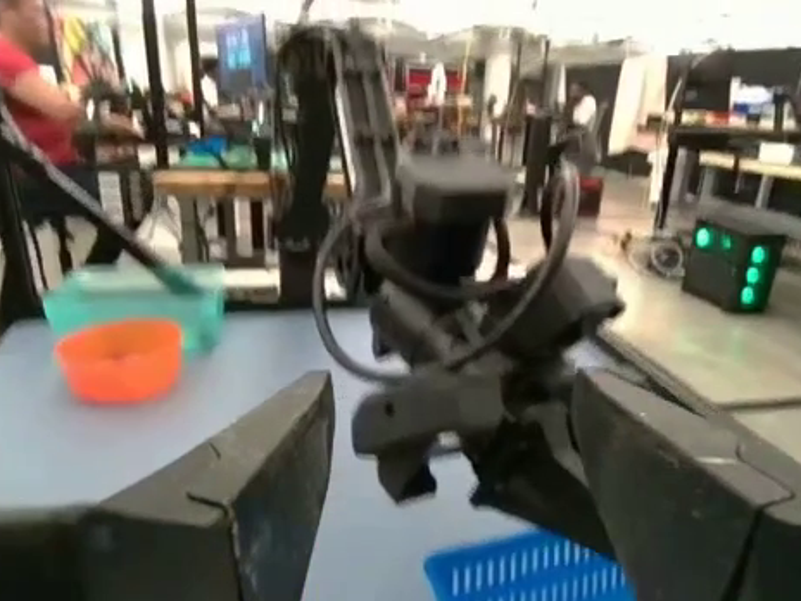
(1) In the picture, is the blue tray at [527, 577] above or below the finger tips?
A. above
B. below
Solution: B. below
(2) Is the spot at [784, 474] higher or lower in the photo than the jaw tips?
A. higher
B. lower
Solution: B. lower
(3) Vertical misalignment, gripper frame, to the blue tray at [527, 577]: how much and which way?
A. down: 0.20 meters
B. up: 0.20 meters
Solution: A. down: 0.20 meters
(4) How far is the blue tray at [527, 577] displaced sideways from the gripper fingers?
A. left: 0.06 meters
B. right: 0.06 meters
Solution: B. right: 0.06 meters
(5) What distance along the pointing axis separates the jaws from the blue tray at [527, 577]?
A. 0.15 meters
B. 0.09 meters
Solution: A. 0.15 meters
